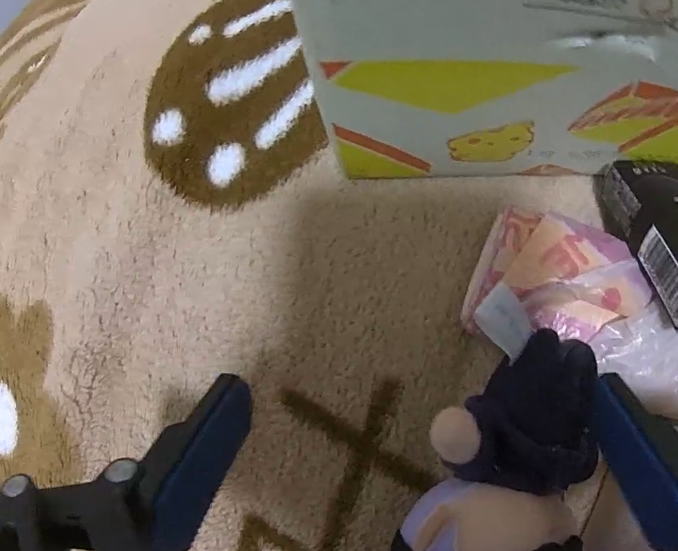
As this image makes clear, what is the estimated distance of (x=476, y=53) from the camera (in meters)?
0.082

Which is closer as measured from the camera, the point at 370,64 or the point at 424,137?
the point at 370,64

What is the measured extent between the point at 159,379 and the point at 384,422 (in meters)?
0.084

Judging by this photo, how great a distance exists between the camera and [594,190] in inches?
5.63

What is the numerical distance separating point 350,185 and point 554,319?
0.280ft

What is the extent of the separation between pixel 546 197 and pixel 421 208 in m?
0.047

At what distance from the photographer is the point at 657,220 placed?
10.7 cm

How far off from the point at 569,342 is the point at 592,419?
0.87 inches

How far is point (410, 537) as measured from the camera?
0.092 m

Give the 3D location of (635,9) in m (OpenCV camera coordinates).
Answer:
(0.056, -0.053, 0.058)

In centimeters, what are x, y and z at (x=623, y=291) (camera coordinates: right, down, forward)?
(8.6, 0.6, 11.2)

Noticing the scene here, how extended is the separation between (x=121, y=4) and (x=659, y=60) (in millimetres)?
283

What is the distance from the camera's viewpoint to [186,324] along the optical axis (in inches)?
6.05

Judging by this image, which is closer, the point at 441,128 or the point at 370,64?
the point at 370,64

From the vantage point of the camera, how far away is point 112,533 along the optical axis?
58mm

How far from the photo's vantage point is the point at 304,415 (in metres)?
0.141

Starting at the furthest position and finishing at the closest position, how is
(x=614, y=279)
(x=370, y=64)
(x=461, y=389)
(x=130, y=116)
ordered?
1. (x=130, y=116)
2. (x=461, y=389)
3. (x=614, y=279)
4. (x=370, y=64)

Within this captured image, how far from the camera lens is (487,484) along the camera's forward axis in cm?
9.5

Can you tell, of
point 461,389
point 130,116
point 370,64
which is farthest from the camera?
point 130,116

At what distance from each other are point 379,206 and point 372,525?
0.112 m

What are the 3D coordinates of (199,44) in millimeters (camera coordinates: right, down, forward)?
(-73, -109, 182)

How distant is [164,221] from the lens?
165mm
